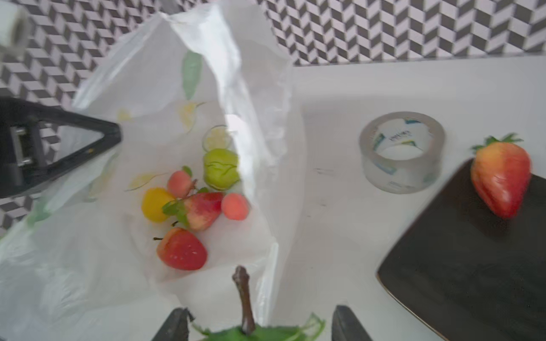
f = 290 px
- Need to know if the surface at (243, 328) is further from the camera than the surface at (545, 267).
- No
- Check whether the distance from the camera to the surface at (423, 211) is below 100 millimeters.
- No
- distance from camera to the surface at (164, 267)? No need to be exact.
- About 401 millimeters
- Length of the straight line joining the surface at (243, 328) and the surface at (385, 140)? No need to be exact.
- About 390 millimeters
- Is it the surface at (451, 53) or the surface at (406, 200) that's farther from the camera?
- The surface at (451, 53)
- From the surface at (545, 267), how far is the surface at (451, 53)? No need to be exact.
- About 377 millimeters
